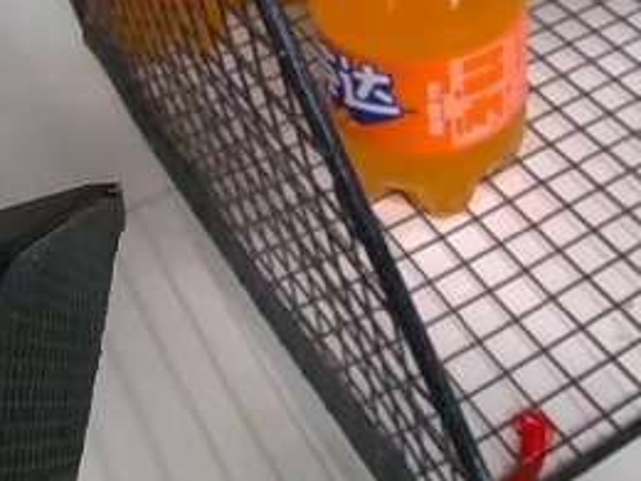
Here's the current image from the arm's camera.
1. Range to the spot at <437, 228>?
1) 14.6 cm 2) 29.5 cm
2
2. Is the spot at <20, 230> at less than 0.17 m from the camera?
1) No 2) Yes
2
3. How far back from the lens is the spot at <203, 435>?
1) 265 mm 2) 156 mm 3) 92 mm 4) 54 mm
1
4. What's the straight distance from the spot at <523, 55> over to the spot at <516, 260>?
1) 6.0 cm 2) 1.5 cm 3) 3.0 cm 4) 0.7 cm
1
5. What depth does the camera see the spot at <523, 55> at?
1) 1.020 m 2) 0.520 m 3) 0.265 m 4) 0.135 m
3
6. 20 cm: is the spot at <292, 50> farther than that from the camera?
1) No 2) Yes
1
